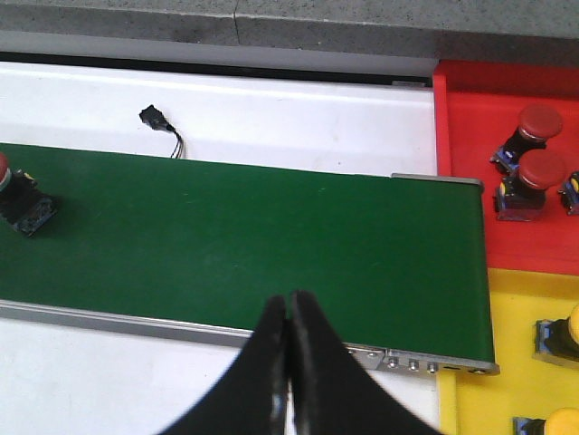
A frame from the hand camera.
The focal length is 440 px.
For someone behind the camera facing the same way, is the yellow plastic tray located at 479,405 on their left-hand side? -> no
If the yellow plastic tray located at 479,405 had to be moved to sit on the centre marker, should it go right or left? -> left
